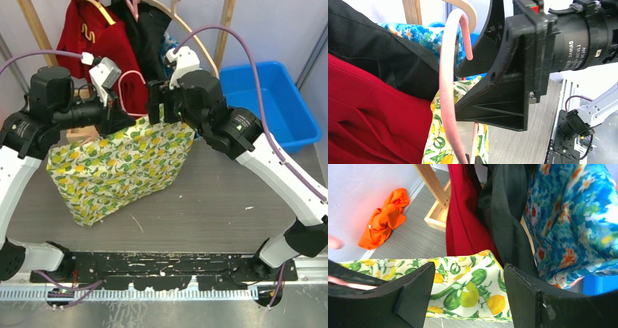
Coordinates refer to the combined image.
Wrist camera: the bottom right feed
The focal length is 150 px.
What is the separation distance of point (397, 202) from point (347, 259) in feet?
1.09

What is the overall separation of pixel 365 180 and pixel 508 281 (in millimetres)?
701

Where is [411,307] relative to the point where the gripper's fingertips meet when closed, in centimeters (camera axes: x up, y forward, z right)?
(-2.0, -5.6, -3.5)

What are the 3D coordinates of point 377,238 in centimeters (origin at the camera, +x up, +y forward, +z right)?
(4.0, 61.8, -39.2)

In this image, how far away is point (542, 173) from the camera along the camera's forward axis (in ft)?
0.93

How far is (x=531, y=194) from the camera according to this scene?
34.8 cm

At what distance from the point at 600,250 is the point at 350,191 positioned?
0.74 m

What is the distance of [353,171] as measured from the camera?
1.746 ft

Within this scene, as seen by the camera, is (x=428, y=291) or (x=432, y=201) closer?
(x=428, y=291)

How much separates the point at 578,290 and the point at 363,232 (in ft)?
2.83

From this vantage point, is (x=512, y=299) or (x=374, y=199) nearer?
(x=512, y=299)

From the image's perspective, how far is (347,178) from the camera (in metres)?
0.53

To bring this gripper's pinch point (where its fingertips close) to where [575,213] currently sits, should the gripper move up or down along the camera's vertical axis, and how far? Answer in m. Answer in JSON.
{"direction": "up", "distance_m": 0.064}

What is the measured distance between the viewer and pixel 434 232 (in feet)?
2.06

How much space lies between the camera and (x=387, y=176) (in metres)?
0.65

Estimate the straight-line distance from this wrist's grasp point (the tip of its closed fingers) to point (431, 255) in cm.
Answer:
46.7

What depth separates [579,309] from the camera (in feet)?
0.16

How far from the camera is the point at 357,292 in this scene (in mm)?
118

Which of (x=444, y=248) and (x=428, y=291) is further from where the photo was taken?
(x=444, y=248)

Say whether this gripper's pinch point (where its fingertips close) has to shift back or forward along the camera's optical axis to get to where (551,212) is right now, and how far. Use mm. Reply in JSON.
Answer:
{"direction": "forward", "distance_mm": 136}

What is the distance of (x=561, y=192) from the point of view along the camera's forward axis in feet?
0.81

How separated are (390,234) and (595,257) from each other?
705 mm

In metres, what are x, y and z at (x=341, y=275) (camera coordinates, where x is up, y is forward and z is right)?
(-0.022, 0.116, -0.103)

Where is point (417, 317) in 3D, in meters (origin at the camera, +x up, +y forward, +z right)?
(-0.048, 0.102, -0.038)

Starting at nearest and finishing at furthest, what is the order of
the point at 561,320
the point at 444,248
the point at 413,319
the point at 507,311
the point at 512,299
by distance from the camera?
the point at 561,320
the point at 413,319
the point at 512,299
the point at 507,311
the point at 444,248

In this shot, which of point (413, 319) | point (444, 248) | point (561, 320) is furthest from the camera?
point (444, 248)
